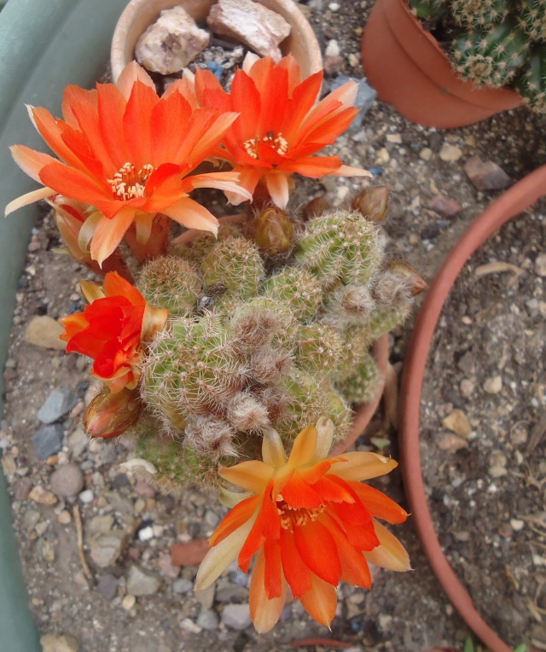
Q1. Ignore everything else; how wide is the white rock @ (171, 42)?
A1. 2.7cm.

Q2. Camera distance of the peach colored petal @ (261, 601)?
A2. 24.6cm.

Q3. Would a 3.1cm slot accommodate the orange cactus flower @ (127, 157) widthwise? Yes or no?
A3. No.

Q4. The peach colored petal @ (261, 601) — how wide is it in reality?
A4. 1.1cm.

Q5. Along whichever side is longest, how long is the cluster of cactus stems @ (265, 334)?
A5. 11.4cm.

